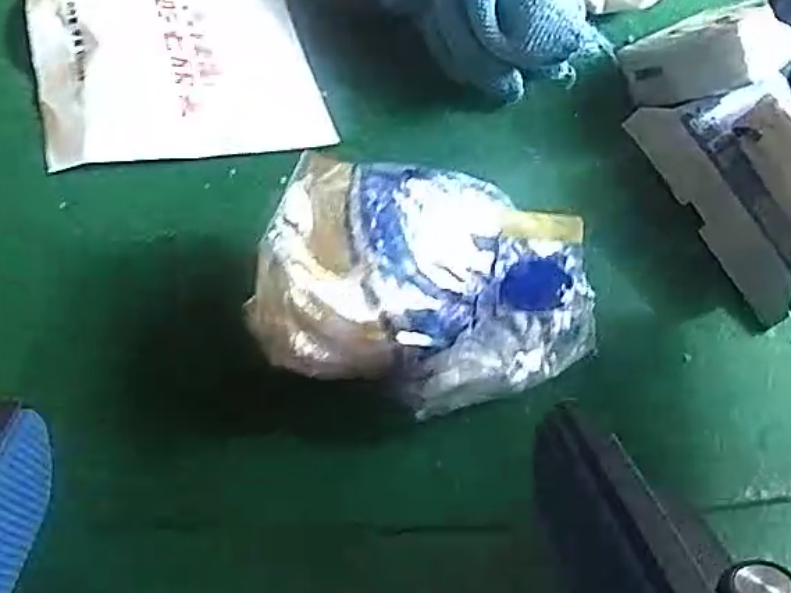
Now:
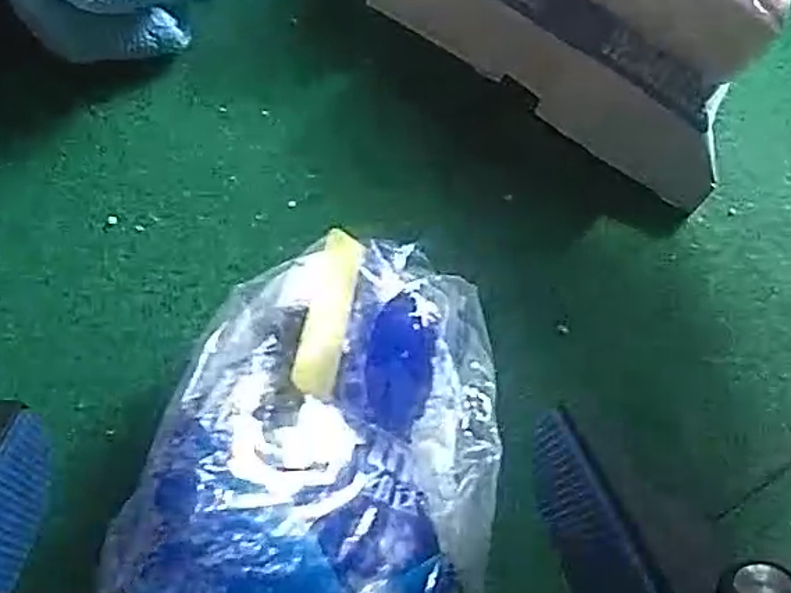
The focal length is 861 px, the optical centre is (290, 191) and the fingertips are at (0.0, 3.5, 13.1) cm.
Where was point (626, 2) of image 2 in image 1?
[780, 185]
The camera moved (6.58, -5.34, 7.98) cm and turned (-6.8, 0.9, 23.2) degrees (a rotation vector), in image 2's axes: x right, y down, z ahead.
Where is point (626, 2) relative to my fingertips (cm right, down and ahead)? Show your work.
Match in image 1: (780, 185)
Lens distortion: too large to triangulate
Estimated depth ≈ 16.0 cm
Right of the camera ≈ 6.7 cm
Down from the camera ≈ -3.8 cm
From the fingertips = (right, down, depth) - fingertips = (6.7, -3.8, 16.0) - (0.0, 3.5, 13.1) = (6.7, -7.3, 2.9) cm
Is that point where the fingertips would close? no
